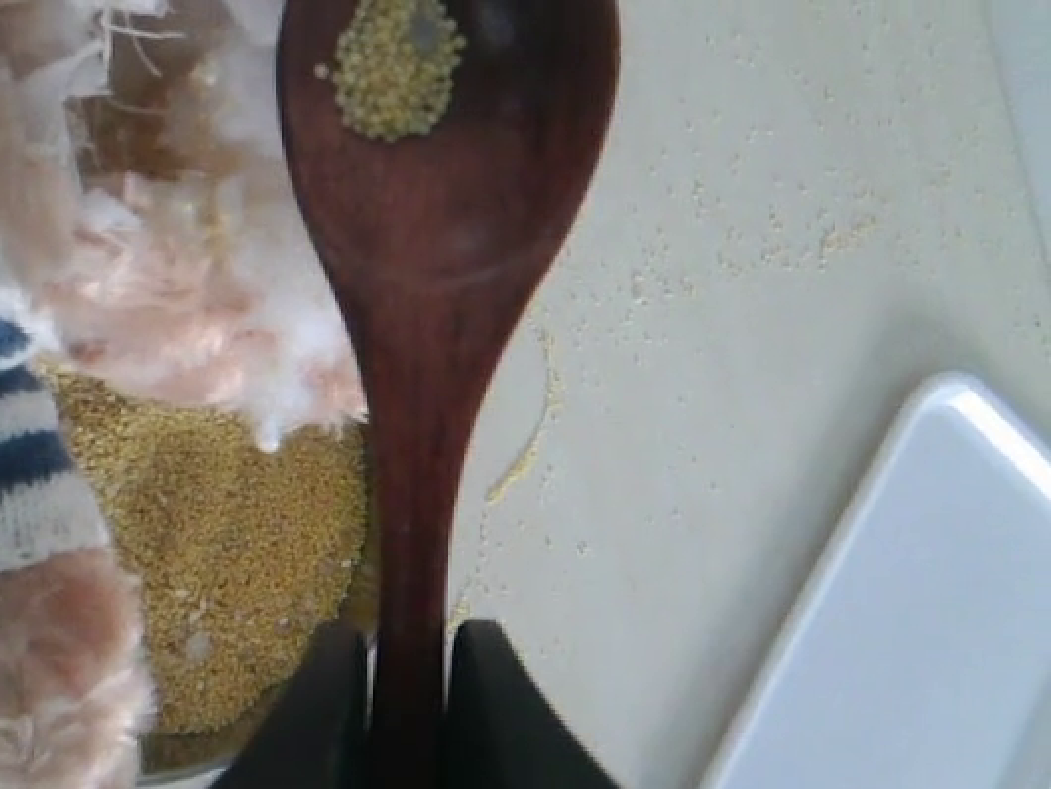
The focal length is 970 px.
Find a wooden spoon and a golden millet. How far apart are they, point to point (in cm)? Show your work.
Wooden spoon: at (441, 228), depth ≈ 10.2 cm
Golden millet: at (401, 48), depth ≈ 10.1 cm
Gap across the image ≈ 1.9 cm
Depth gap = 10.2 − 10.1 = 0.1 cm
Distance = √(gap across the image² + depth gap²) = √(1.9² + 0.1²) = 1.9 cm
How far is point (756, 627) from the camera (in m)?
0.41
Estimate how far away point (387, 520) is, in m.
0.10
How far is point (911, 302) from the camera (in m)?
0.42
